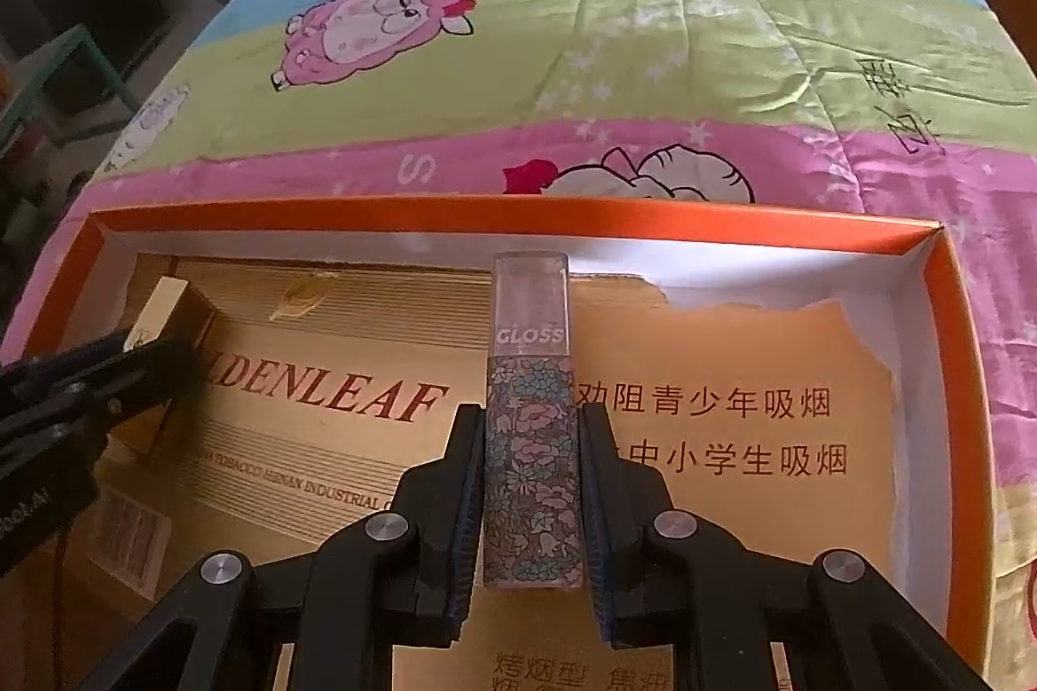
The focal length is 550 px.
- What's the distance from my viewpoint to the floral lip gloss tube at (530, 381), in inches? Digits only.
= 4.8
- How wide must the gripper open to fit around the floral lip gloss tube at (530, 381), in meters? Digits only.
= 0.020
